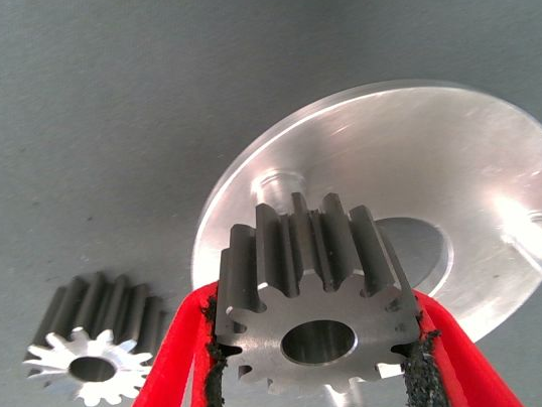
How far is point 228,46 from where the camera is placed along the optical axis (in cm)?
10.0

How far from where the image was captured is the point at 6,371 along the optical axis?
0.522ft

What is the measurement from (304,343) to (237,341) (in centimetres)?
1.7

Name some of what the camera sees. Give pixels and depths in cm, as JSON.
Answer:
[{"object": "grey toothed gear", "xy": [310, 312], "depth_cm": 7.4}]

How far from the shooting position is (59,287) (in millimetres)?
138

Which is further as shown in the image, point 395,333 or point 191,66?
point 191,66

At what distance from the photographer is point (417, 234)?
137 mm

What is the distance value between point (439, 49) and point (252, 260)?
0.077 meters

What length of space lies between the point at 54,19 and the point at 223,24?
40 mm

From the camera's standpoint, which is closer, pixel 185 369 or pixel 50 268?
pixel 185 369

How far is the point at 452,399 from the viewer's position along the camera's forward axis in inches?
2.65

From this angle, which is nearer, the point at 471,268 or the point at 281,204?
the point at 281,204

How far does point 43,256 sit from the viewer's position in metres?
0.130

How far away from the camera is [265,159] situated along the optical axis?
109mm

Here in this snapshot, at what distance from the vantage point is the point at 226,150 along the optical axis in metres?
0.116

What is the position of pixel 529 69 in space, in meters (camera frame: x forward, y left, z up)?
(0.112, -0.075, 0.039)

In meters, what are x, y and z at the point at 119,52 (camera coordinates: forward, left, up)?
(0.098, 0.038, 0.038)

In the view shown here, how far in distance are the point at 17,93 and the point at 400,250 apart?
0.128 metres
